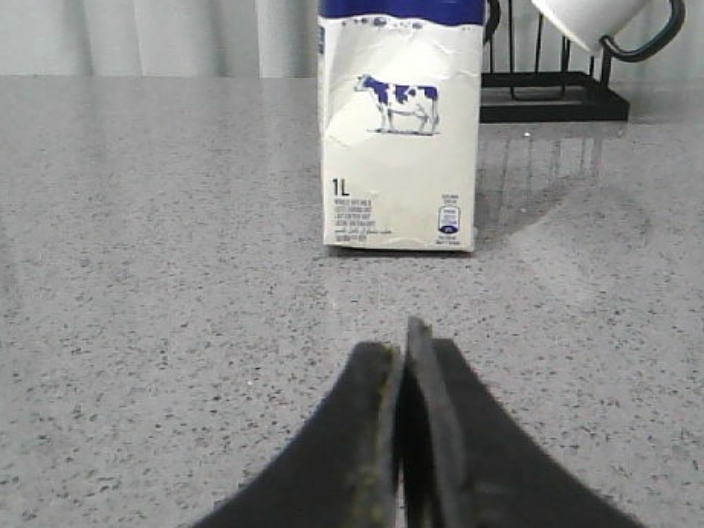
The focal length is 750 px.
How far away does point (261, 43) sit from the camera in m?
0.745

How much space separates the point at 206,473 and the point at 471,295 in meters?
0.144

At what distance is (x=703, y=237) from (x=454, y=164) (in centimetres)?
14.4

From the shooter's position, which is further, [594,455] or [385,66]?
[385,66]

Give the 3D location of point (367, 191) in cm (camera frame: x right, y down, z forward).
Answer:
(0.7, -3.4, 35.0)

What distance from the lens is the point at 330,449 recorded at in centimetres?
8.5

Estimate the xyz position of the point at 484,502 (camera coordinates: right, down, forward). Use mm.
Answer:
(13, 23, 72)

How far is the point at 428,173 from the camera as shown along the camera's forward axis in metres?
0.344

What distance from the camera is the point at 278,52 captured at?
0.743 meters

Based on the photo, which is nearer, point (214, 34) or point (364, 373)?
point (364, 373)

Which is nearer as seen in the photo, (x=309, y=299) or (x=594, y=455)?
(x=594, y=455)

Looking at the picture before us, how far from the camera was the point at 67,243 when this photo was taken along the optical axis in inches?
15.64

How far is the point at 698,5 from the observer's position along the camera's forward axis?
27.72 inches

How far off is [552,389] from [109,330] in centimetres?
17.8

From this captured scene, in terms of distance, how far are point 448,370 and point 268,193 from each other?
0.361 metres

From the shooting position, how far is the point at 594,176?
470 millimetres

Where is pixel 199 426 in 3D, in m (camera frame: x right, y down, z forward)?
(-0.050, 0.054, 0.257)

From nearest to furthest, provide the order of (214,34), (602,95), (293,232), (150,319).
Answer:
(150,319)
(293,232)
(602,95)
(214,34)

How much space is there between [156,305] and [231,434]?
10.0 cm

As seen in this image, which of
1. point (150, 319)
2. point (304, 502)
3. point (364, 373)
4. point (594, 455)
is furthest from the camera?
point (150, 319)

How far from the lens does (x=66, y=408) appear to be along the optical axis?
270 mm

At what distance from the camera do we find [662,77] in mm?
734

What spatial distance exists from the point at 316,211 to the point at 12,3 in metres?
0.481
